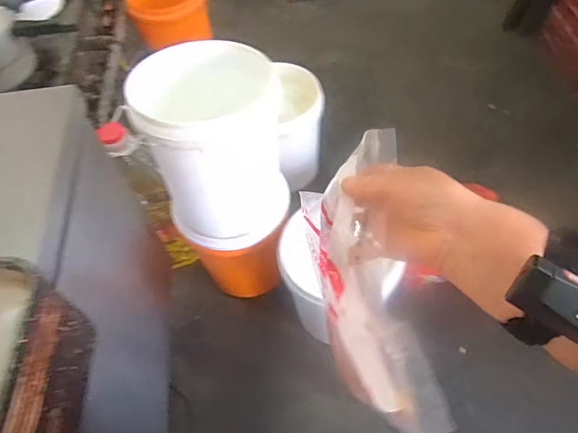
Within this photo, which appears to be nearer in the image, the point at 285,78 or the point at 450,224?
the point at 450,224

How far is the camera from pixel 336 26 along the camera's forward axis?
7.982ft

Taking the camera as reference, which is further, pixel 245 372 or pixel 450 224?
pixel 245 372

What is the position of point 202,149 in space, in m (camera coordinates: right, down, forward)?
(-0.167, -0.129, 0.913)

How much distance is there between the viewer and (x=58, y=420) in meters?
0.467

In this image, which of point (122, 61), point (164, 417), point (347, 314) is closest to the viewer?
point (347, 314)

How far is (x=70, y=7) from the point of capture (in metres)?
1.916

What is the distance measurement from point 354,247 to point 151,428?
0.883 m

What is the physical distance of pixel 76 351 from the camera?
0.513 metres

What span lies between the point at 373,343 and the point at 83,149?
0.715 m

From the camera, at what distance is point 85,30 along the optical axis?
186.6 centimetres

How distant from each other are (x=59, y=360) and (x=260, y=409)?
927mm

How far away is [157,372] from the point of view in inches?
43.85

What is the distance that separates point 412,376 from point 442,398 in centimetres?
2.8

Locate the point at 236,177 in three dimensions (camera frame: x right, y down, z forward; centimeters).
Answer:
(-11.4, -8.4, 102.7)

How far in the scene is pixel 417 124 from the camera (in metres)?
1.901

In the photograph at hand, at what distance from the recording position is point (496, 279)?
0.304m

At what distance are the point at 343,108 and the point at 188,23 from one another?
0.698 metres

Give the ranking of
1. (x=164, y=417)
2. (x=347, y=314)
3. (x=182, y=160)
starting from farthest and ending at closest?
(x=164, y=417) > (x=182, y=160) > (x=347, y=314)

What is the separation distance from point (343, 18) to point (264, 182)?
1.673 metres

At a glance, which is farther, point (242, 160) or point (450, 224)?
point (242, 160)

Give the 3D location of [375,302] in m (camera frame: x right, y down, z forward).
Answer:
(0.071, 0.070, 0.369)

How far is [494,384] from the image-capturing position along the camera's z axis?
118.1cm
